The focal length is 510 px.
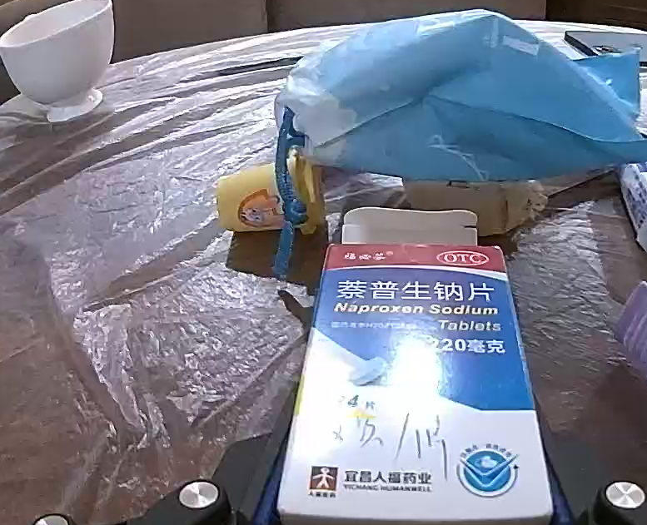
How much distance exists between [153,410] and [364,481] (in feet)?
0.371

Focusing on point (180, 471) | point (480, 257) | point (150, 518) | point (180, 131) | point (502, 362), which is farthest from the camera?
point (180, 131)

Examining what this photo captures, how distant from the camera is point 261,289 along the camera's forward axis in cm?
20.4

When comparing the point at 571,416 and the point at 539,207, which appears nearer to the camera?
the point at 571,416

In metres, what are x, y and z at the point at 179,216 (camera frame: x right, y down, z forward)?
(-0.069, -0.022, 0.238)

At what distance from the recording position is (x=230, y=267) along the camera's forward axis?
0.214 metres

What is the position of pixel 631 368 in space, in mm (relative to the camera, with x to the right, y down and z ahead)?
(116, 41, 166)

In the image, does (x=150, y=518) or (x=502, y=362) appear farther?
(x=502, y=362)

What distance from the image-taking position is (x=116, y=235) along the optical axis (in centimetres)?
23.2

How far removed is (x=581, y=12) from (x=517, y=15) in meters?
0.239

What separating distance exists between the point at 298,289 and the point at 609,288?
131 mm

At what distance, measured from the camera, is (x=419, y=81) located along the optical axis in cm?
17.7

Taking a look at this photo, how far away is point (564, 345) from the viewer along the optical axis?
177 millimetres

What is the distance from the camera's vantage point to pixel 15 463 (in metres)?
0.151

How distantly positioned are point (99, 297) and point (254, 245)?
0.072 metres

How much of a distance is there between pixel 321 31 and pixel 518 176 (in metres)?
0.272

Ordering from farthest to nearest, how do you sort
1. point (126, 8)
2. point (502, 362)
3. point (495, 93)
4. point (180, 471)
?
point (126, 8), point (495, 93), point (180, 471), point (502, 362)

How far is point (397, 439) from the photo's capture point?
82mm

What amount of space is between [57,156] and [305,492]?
0.948 feet

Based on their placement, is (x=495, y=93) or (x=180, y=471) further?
(x=495, y=93)

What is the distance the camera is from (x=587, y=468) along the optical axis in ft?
0.250

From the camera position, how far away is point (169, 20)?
1.361 meters

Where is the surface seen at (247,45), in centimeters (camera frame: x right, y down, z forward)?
(-6.6, -17.5, 38.9)
